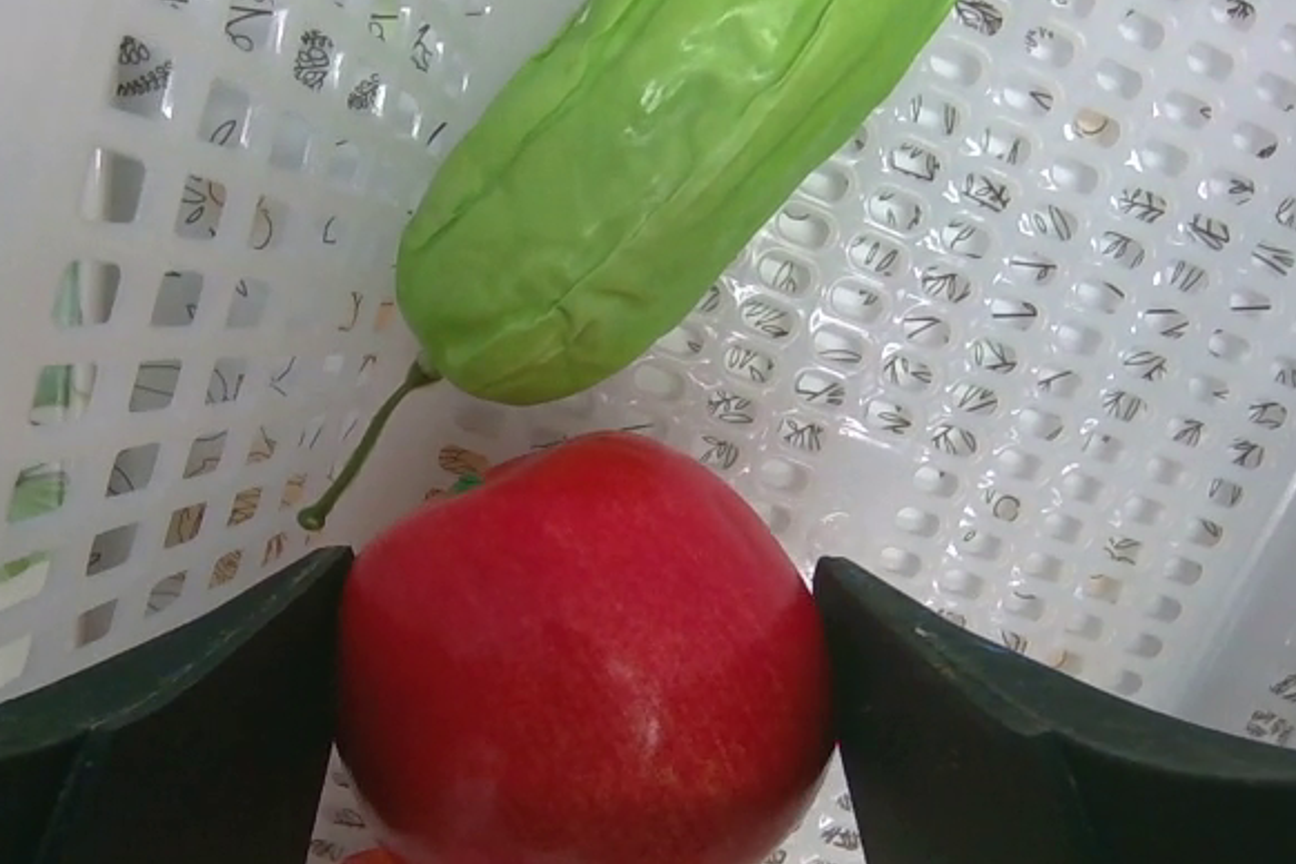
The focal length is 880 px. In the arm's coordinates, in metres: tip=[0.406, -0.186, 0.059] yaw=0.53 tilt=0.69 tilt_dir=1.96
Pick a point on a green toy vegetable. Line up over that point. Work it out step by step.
Green toy vegetable: at (731, 52)
Going straight down, the gripper lands at: (584, 576)
Gap right in the picture ≈ 0.018 m
Gap up in the picture ≈ 0.080 m
Picture right, in the arm's axes = (cos(yaw), sin(yaw)) = (cos(0.53), sin(0.53)) = (0.863, 0.506)
Picture up, in the arm's axes = (-sin(yaw), cos(yaw)) = (-0.506, 0.863)
Move = gap right × picture right + gap up × picture up = 0.018 × (0.863, 0.506) + 0.080 × (-0.506, 0.863) = (-0.025, 0.078) m
New position = tip + move = (0.406, -0.186) + (-0.025, 0.078) = (0.381, -0.108) m
Distance to move = √((-0.025)² + 0.078²) = 0.082 m
Lined up already (within 0.02 m)? 0.082 ≥ 0.02, so no
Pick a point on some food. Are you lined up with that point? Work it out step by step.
Food: at (588, 735)
Going straight down, the gripper lands at: (584, 576)
Gap right in the picture ≈ -0.005 m
Gap up in the picture ≈ -0.003 m
Picture right, in the arm's axes = (cos(yaw), sin(yaw)) = (cos(0.53), sin(0.53)) = (0.863, 0.506)
Picture up, in the arm's axes = (-sin(yaw), cos(yaw)) = (-0.506, 0.863)
Move = gap right × picture right + gap up × picture up = -0.005 × (0.863, 0.506) + (-0.003) × (-0.506, 0.863) = (-0.003, -0.005) m
New position = tip + move = (0.406, -0.186) + (-0.003, -0.005) = (0.403, -0.191) m
Distance to move = √((-0.003)² + (-0.005)²) = 0.006 m
Lined up (within 0.02 m)? 0.006 < 0.02, so yes
